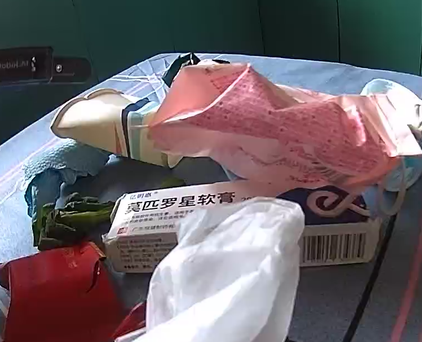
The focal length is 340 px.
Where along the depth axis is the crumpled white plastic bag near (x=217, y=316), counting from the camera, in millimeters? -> 76 millimeters
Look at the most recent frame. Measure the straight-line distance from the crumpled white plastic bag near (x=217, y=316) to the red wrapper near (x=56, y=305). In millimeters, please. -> 93 millimeters
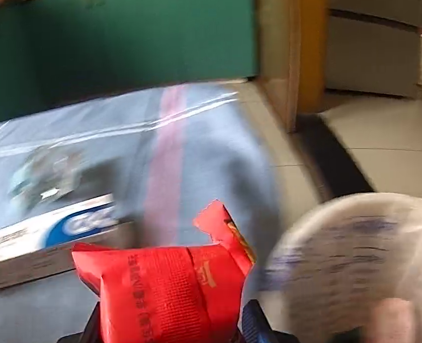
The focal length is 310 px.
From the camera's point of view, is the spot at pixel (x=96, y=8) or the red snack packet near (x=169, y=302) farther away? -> The spot at pixel (x=96, y=8)
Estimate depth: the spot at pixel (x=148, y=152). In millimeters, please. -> 327 millimeters
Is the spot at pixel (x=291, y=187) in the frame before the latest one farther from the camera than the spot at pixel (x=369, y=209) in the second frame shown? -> No
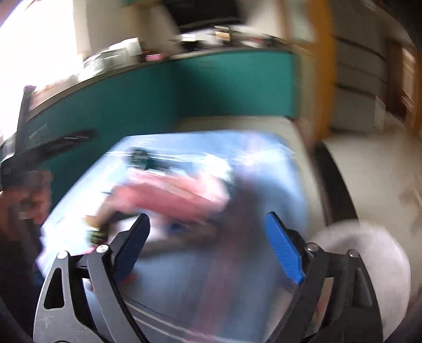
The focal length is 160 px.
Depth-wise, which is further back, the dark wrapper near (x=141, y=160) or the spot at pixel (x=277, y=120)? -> The spot at pixel (x=277, y=120)
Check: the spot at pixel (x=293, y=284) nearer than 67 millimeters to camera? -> No
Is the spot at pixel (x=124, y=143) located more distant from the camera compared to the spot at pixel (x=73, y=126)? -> No
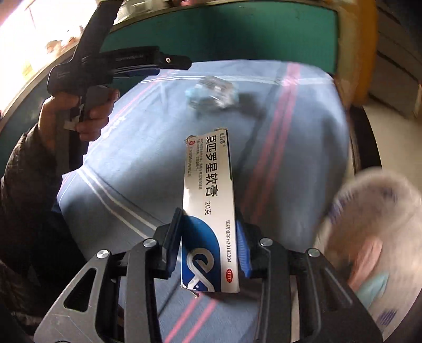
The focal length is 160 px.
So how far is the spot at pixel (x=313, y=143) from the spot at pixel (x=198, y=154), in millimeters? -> 129 millimeters
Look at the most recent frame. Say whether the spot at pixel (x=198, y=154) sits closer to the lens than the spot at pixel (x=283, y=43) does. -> Yes
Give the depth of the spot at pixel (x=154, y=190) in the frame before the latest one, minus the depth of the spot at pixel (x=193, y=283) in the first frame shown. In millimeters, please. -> 86 millimeters
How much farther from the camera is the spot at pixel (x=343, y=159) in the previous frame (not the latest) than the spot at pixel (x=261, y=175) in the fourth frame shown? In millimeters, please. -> 820 millimeters
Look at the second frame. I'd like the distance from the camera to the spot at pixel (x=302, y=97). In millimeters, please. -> 1396 millimeters
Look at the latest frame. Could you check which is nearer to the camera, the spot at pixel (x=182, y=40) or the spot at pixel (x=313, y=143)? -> The spot at pixel (x=313, y=143)
